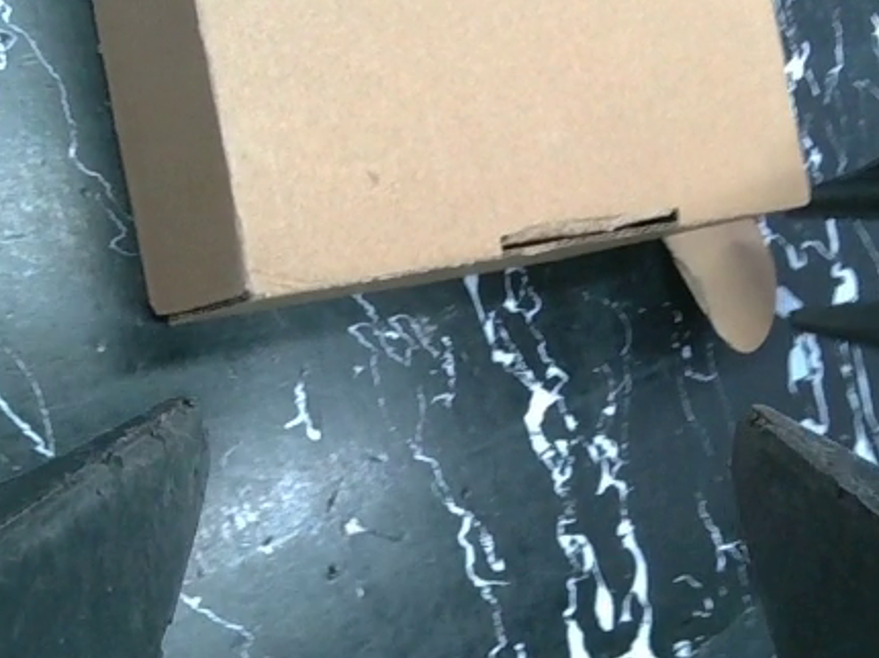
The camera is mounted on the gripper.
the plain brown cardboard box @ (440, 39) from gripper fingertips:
9 centimetres
